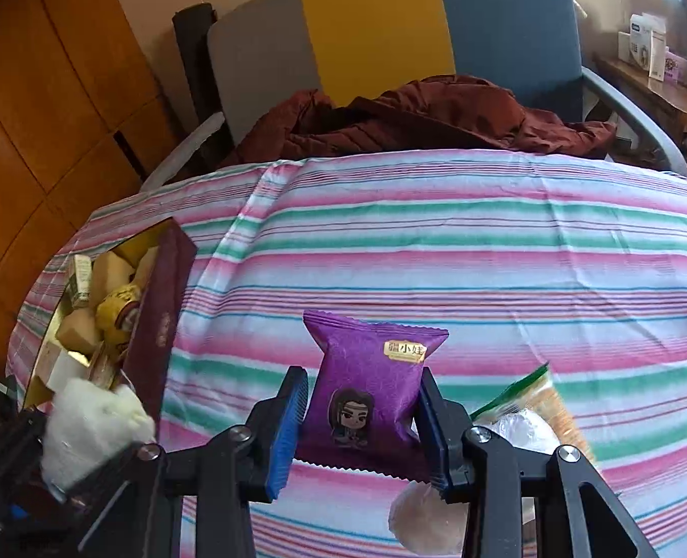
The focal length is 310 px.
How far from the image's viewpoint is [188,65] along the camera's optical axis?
0.857 metres

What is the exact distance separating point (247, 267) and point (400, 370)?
0.792 ft

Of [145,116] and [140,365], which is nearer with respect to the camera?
[140,365]

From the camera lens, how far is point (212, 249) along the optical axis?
34.2 centimetres

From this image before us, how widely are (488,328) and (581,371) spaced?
0.255 ft

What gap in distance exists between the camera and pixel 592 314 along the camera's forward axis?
7.08 inches

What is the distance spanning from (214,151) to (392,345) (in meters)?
1.164

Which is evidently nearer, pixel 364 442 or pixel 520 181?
pixel 364 442

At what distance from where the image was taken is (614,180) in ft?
0.825

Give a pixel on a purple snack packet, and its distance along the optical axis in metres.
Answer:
[372, 394], 0.092 metres

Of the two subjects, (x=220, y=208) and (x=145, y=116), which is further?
(x=145, y=116)

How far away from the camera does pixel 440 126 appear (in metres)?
0.389

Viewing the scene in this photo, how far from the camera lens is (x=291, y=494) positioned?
159mm

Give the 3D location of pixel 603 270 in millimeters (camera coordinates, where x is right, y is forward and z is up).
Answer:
(220, 197, 10)

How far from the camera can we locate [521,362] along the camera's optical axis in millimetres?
178

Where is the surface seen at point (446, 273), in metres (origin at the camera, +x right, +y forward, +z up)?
(0.082, 0.239, 0.005)

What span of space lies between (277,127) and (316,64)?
0.403 m

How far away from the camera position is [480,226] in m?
0.260
